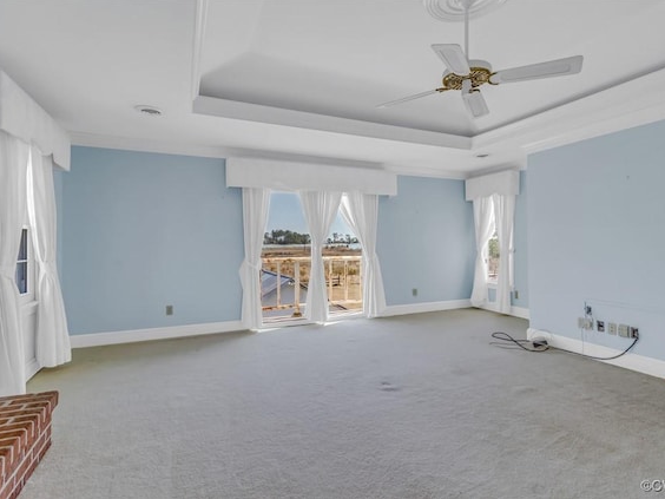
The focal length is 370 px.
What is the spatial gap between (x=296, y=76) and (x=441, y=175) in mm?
3452

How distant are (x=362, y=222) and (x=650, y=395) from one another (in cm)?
366

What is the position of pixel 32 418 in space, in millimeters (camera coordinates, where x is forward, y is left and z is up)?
(1904, 1537, -864)

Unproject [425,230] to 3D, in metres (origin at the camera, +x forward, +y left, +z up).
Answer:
(5.94, -1.50, 0.31)

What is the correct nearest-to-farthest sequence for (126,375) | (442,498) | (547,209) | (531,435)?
(442,498) → (531,435) → (126,375) → (547,209)

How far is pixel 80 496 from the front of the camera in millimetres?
1735

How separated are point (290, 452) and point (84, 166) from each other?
3.80 meters

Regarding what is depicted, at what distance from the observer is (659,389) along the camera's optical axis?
9.27 ft

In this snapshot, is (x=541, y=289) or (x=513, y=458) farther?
(x=541, y=289)

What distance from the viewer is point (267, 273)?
5.62m

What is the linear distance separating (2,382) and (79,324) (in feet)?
5.29

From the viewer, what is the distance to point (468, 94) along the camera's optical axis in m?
2.46

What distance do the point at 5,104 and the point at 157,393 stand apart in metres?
2.26

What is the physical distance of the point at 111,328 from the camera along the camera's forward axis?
13.7 ft

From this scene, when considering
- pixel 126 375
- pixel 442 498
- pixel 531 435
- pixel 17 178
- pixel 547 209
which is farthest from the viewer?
pixel 547 209

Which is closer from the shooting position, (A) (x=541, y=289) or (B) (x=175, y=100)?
(B) (x=175, y=100)

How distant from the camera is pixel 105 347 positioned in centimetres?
406

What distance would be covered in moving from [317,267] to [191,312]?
1697 mm

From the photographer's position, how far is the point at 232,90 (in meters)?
3.44

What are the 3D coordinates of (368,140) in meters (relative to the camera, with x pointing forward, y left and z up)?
(4.25, -0.42, 1.26)

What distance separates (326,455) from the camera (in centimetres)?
203

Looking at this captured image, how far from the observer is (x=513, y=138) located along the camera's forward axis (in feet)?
13.8

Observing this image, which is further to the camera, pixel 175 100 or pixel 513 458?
pixel 175 100
